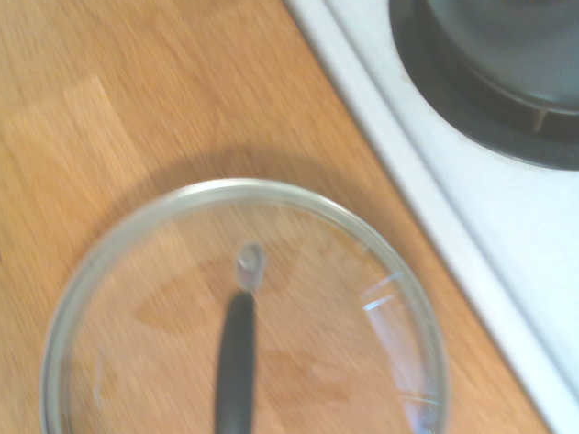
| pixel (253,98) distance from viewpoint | 26.4 cm. |
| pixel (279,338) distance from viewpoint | 24.8 cm. |
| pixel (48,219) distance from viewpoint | 24.9 cm. |
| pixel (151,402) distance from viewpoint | 24.1 cm. |
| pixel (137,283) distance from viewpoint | 24.9 cm. |
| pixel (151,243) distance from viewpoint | 25.3 cm. |
